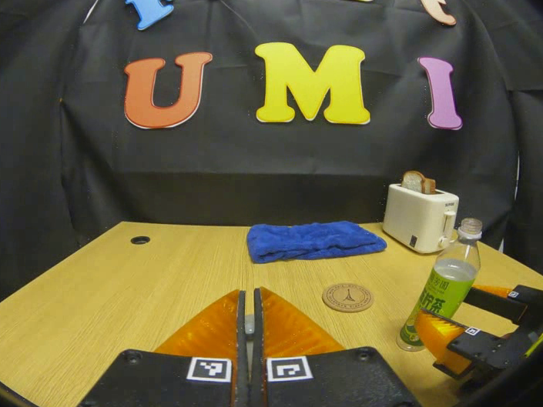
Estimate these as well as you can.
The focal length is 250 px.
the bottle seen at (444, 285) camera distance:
7 in
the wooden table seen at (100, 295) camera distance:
12 in
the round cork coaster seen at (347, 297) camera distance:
14 in
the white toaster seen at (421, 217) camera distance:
19 in
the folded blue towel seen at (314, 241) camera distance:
21 in
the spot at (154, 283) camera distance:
15 in
